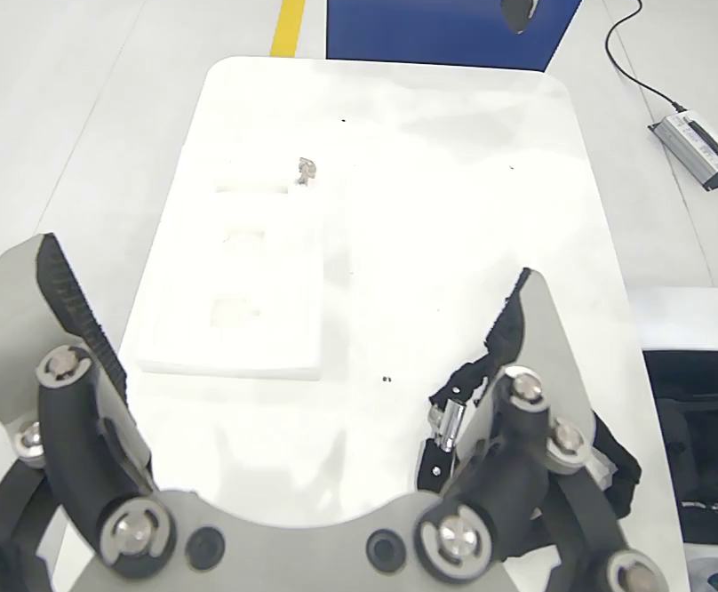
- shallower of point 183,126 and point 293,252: point 293,252
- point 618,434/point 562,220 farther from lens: point 562,220
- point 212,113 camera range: 0.624 m
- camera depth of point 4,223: 1.159 m
